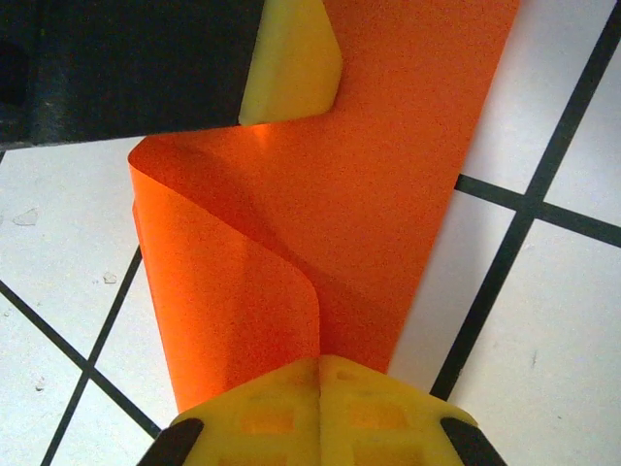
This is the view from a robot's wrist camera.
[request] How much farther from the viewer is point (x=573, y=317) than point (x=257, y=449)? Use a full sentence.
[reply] With point (x=257, y=449) set to zero depth, point (x=573, y=317) sits at 2.0 cm.
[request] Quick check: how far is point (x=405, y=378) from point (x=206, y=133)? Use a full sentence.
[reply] As the crow flies, point (x=405, y=378) to point (x=206, y=133) is 9.3 cm.
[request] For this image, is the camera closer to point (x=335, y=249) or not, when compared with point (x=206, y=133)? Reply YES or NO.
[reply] YES
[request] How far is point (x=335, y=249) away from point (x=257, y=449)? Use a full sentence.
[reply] The real-world distance between point (x=335, y=249) and point (x=257, y=449) is approximately 5.3 cm.
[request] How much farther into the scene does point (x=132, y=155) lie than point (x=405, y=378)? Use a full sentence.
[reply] How much farther point (x=132, y=155) is than point (x=405, y=378) from the camera: 4.2 cm.
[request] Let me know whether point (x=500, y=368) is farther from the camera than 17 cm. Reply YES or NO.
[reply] NO
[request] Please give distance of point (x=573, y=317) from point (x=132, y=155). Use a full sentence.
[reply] Taking depth into account, point (x=573, y=317) and point (x=132, y=155) are 13.4 cm apart.
